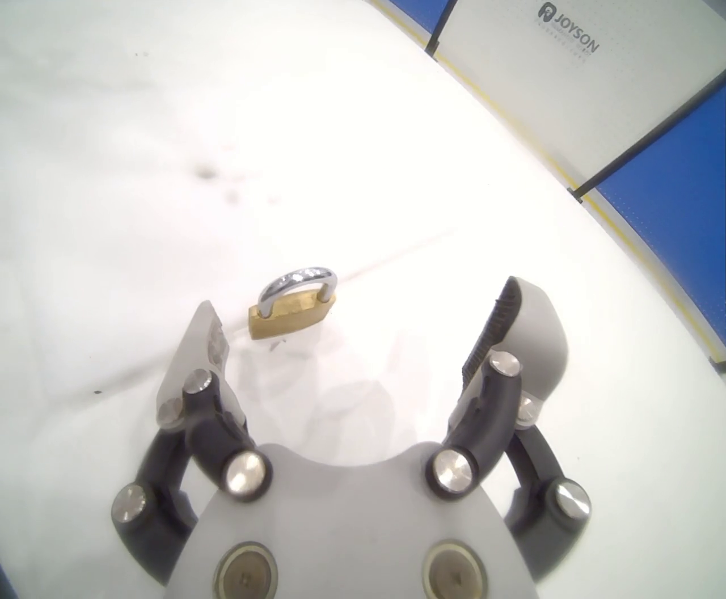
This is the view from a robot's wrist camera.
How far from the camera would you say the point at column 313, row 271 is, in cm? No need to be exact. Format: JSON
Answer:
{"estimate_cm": 12}
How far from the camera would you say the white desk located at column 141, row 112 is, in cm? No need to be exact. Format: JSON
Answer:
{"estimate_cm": 20}
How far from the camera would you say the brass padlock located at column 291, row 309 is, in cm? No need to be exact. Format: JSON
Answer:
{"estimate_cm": 14}
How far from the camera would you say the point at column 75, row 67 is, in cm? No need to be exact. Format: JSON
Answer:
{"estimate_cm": 20}
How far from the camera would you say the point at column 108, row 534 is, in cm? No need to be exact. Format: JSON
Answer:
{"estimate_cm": 11}
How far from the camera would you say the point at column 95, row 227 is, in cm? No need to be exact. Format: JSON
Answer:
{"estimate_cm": 16}
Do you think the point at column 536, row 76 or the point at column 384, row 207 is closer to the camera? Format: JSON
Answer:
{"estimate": "point at column 384, row 207"}
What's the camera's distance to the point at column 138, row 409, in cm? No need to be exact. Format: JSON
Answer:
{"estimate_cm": 13}
